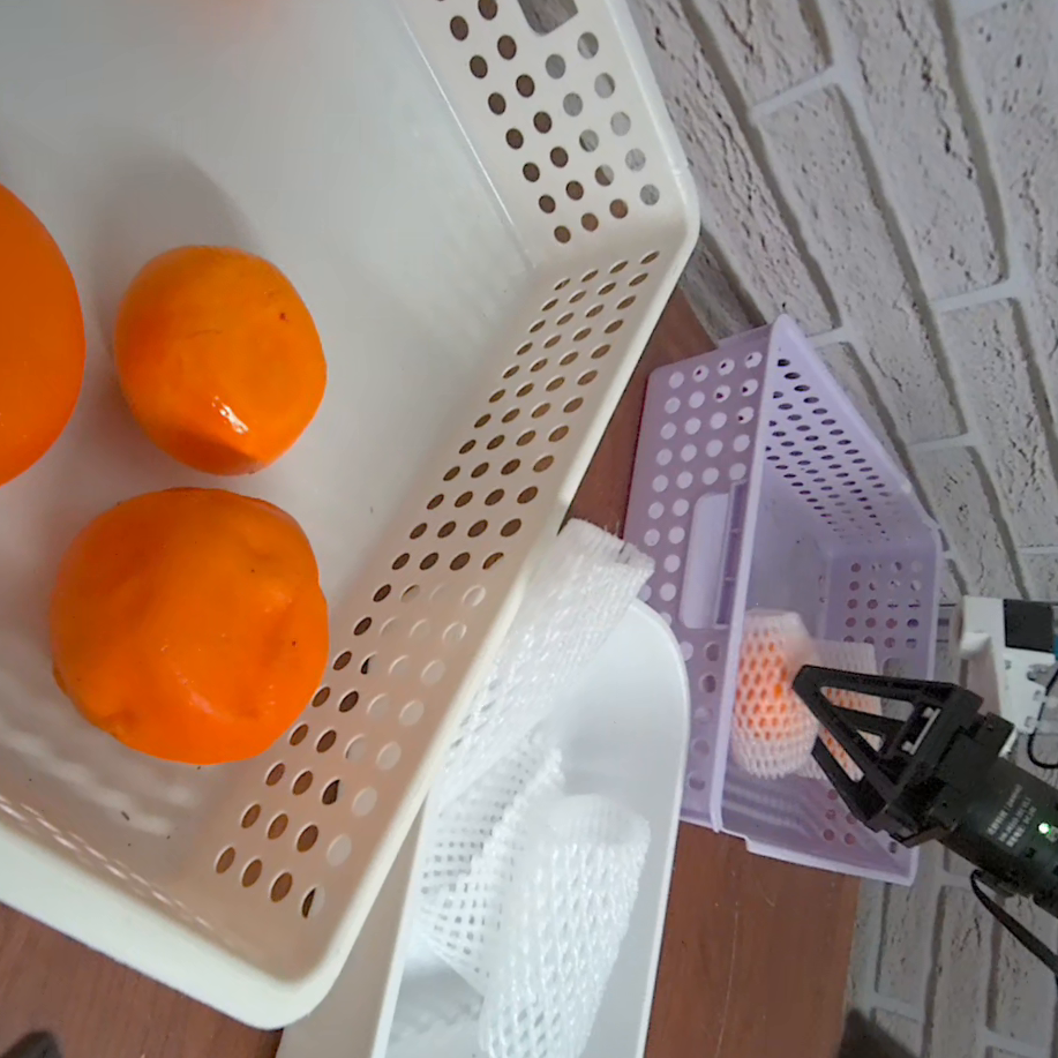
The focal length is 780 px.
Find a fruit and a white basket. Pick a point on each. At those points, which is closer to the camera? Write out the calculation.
Fruit: pixel (222, 359), depth ≈ 21.7 cm
White basket: pixel (175, 99), depth ≈ 25.4 cm
Compare the depths: 21.7 < 25.4
Answer: fruit
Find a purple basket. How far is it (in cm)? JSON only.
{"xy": [837, 561], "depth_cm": 65.6}
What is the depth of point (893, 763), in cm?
44.3
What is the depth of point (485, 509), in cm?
28.6
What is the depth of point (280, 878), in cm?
22.8
